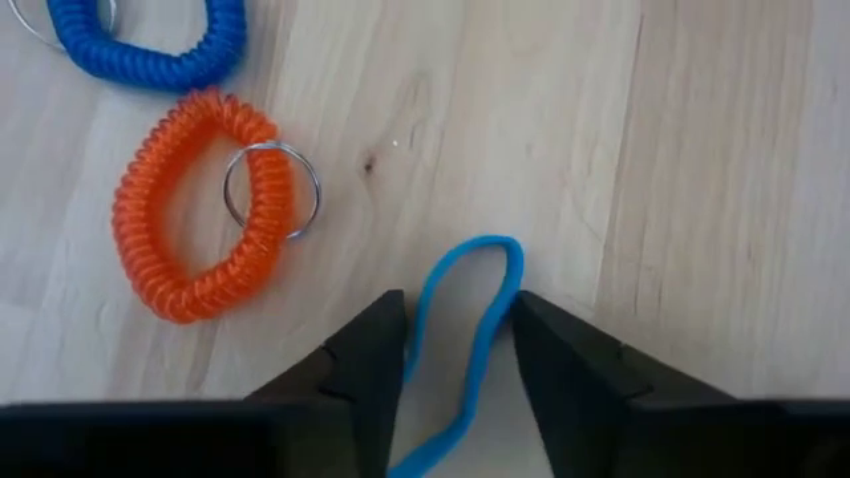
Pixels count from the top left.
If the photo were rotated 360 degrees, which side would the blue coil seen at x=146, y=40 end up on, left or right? left
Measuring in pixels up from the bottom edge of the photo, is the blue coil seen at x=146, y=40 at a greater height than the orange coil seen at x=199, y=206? yes
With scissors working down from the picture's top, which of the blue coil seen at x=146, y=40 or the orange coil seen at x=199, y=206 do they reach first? the blue coil
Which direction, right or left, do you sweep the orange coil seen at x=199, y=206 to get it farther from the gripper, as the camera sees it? left
